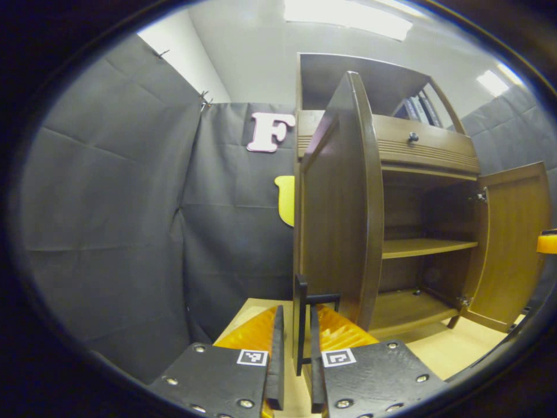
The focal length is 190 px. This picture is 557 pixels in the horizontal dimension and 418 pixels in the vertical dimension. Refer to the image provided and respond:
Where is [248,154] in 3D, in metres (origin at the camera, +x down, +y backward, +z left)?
(-0.364, -1.039, 0.179)

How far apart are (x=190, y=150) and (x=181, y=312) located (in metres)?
1.040

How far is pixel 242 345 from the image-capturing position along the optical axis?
0.247 ft

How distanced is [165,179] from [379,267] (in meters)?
0.966

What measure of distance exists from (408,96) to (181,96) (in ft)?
4.211

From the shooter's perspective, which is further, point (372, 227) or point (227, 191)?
point (227, 191)

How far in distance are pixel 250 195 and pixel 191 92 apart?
974 mm

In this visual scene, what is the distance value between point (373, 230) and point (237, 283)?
3.286ft

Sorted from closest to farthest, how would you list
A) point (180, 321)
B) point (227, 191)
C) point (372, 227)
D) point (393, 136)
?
point (372, 227), point (393, 136), point (180, 321), point (227, 191)

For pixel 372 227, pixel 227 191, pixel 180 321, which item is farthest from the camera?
pixel 227 191

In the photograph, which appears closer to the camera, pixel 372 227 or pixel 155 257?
pixel 372 227

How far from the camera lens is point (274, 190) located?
3.389ft

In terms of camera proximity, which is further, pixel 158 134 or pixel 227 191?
pixel 227 191

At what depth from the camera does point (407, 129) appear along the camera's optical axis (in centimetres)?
36.6

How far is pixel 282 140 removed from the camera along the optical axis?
1057 mm

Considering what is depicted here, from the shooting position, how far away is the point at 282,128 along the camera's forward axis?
3.499 ft

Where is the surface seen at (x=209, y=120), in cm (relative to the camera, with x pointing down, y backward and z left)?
(-67.5, -106.4, 48.0)

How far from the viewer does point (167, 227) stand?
0.787 meters

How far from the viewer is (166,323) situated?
582 mm

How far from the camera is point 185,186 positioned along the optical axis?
98.0cm

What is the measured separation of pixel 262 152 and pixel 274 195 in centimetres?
30.4

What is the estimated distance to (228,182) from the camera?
1.010 meters

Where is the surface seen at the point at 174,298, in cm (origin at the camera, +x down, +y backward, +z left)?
(48.6, -70.1, 51.8)
